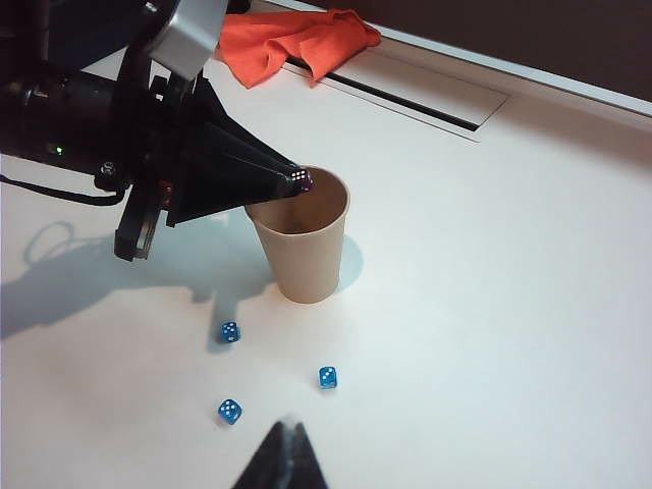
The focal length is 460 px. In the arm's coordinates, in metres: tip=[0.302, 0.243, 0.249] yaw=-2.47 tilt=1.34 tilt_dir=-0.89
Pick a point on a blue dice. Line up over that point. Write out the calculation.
Blue dice: at (327, 372)
Where the gripper would land: below the image
Gap right in the image ~ -0.006 m
Gap up in the image ~ 0.125 m
Image right, in the arm's axes = (cos(yaw), sin(yaw)) = (cos(-2.47), sin(-2.47)) = (-0.783, -0.622)
Image up, in the arm's axes = (-sin(yaw), cos(yaw)) = (0.622, -0.783)
Move = gap right * image right + gap up * image up = -0.006 * (-0.783, -0.622) + 0.125 * (0.622, -0.783) = (0.082, -0.094) m
New position = tip + move = (0.302, 0.243) + (0.082, -0.094) = (0.384, 0.149) m
Distance to move = sqrt(0.082**2 + (-0.094)**2) = 0.125 m
Lined up before moving (within 0.02 m)? 0.125 >= 0.02, so no
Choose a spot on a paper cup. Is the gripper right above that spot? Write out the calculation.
Paper cup: at (292, 257)
Where the gripper would land: below the image
Gap right in the image ~ -0.029 m
Gap up in the image ~ 0.182 m
Image right, in the arm's axes = (cos(yaw), sin(yaw)) = (cos(-2.47), sin(-2.47)) = (-0.783, -0.622)
Image up, in the arm's axes = (-sin(yaw), cos(yaw)) = (0.622, -0.783)
Move = gap right * image right + gap up * image up = -0.029 * (-0.783, -0.622) + 0.182 * (0.622, -0.783) = (0.136, -0.124) m
New position = tip + move = (0.302, 0.243) + (0.136, -0.124) = (0.438, 0.119) m
Distance to move = sqrt(0.136**2 + (-0.124)**2) = 0.184 m
Lined up (within 0.02 m)? 0.184 >= 0.02, so no
